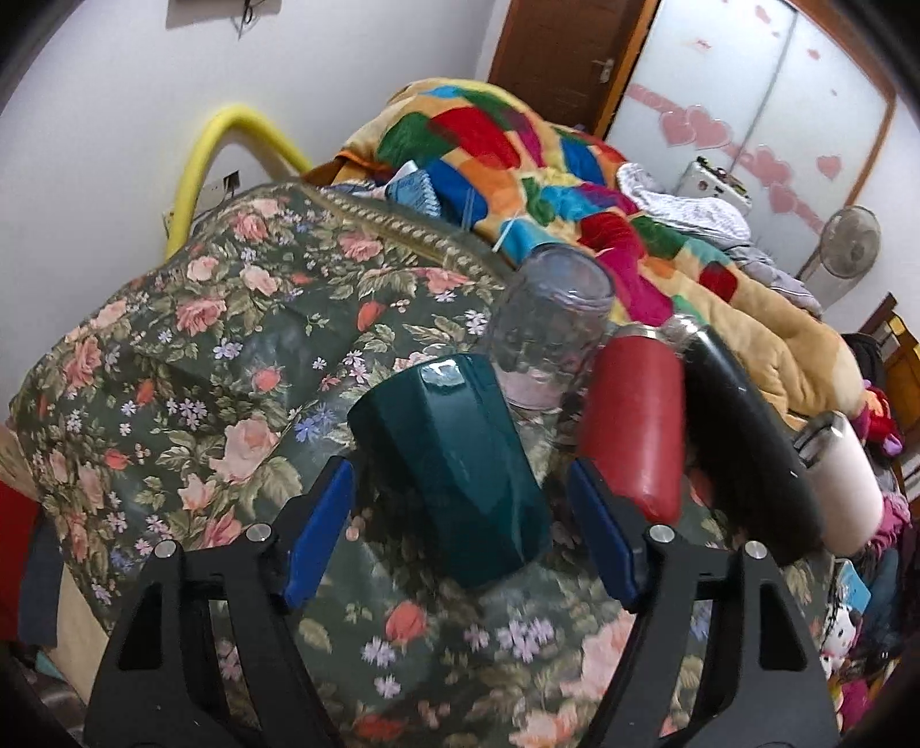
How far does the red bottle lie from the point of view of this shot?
around 6.1 inches
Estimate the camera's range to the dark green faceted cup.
around 4.6 inches
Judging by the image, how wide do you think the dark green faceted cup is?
around 2.1 inches
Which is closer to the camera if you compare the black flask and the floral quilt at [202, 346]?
the black flask
